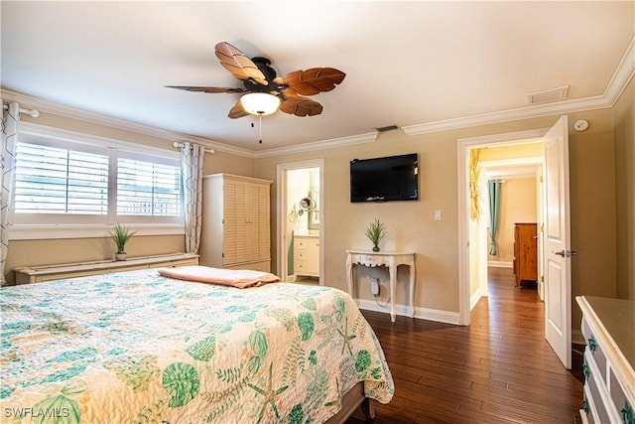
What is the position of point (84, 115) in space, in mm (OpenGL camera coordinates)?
(-2318, 959, -3135)

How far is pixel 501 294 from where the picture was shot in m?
5.01

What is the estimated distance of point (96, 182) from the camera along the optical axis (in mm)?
3275

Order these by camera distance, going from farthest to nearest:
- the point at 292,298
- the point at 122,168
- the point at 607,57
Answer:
the point at 122,168
the point at 607,57
the point at 292,298

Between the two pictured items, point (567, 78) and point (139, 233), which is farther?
point (139, 233)

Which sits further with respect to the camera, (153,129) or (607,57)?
(153,129)

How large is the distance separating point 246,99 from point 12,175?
218 centimetres

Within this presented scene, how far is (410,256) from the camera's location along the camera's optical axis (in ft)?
12.1

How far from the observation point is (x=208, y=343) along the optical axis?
1.04m

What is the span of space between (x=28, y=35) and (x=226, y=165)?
9.23 ft

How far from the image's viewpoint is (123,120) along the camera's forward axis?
11.1 ft

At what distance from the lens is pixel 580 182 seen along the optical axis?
9.46 ft

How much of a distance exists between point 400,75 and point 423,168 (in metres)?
1.58

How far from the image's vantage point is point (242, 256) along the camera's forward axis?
4.24m

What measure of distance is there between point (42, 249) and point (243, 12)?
2.80 meters

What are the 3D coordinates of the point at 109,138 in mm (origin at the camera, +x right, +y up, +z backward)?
(-2217, 783, -3355)

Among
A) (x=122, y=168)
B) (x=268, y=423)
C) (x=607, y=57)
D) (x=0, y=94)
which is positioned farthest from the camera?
(x=122, y=168)

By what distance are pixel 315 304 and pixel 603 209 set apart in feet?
9.50

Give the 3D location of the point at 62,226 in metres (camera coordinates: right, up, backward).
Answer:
(-2.42, -0.14, -2.98)

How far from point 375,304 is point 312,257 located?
196 centimetres

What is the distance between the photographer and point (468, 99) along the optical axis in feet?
9.34

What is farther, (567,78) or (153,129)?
(153,129)

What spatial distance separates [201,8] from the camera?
1634 millimetres
